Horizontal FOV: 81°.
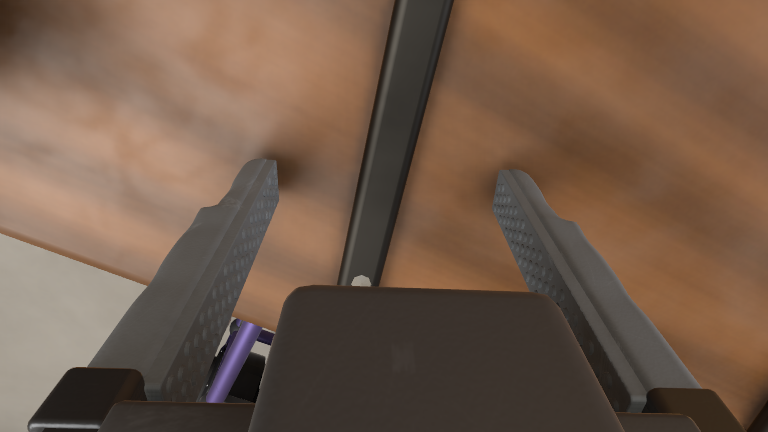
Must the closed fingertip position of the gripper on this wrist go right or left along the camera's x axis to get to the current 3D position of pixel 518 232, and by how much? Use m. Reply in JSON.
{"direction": "right", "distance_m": 0.040}

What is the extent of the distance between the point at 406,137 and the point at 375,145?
11mm

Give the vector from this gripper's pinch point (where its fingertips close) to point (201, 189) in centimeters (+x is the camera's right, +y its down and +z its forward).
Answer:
(-7.2, 0.1, 0.6)

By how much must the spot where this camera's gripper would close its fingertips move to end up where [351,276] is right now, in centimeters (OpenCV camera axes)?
(-1.5, 3.7, 1.8)

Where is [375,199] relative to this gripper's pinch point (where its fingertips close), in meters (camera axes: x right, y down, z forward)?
(-0.005, 0.006, 0.000)

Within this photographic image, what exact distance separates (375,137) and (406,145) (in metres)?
0.011

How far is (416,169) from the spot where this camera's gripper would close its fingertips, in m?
0.013

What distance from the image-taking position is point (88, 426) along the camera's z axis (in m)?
0.066

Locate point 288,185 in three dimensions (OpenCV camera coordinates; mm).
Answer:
(-37, -12, 174)

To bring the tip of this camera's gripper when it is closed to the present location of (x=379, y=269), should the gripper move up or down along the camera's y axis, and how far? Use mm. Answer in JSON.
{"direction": "down", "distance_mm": 34}

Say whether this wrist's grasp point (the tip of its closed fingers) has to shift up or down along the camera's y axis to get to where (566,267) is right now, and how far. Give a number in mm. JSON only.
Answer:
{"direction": "down", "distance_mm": 25}

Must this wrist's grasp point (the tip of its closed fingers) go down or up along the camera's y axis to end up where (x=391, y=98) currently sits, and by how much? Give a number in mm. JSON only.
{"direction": "up", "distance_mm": 27}

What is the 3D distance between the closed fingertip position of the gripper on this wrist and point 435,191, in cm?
2.0

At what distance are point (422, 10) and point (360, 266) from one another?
9.8cm

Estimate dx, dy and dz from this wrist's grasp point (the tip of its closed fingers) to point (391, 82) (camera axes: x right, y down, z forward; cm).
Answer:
(0.1, -3.2, -2.2)

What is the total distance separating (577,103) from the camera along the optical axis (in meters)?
0.159

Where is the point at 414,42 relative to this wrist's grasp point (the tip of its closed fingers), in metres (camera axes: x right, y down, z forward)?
(0.008, -0.043, -0.028)

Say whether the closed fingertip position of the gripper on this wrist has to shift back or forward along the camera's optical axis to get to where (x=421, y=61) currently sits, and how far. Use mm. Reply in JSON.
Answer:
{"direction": "back", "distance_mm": 25}

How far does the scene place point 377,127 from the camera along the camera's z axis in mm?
154

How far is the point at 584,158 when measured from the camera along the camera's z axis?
0.555 feet
